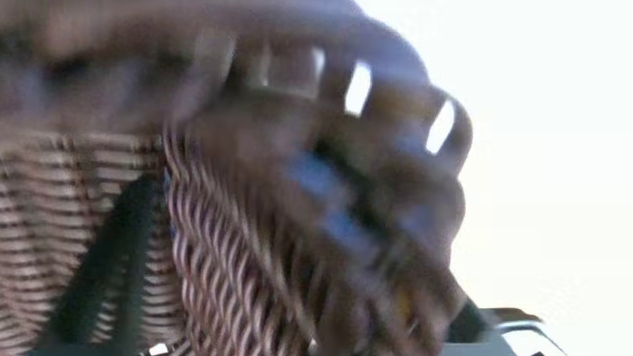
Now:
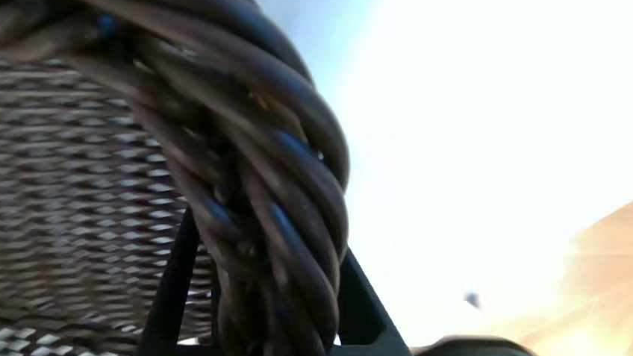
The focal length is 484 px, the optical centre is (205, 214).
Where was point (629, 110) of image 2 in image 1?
out of view
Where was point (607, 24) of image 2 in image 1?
out of view
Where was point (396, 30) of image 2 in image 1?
out of view
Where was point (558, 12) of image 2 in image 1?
out of view
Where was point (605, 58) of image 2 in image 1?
out of view
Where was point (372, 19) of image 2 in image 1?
out of view
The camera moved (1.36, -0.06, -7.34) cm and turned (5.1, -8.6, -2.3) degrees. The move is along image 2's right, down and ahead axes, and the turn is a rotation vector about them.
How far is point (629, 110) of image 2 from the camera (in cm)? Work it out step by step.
Same point in image 1: out of view, so can't triangulate
Estimated depth ≈ 23.0 cm
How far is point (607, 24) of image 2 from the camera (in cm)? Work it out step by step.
Same point in image 1: out of view, so can't triangulate
Estimated depth ≈ 21.1 cm
